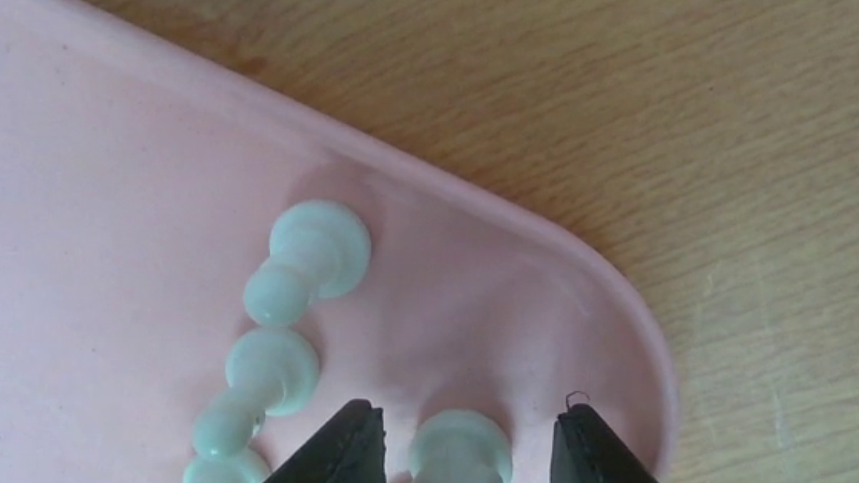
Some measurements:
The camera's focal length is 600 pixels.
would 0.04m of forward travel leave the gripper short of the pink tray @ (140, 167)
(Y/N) N
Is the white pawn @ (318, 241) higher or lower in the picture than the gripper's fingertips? Higher
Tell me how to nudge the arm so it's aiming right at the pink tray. Left by 0.055m, up by 0.038m
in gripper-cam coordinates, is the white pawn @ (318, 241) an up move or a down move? Up
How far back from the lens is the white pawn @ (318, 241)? 0.090m
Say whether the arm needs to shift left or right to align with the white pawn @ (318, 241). Left
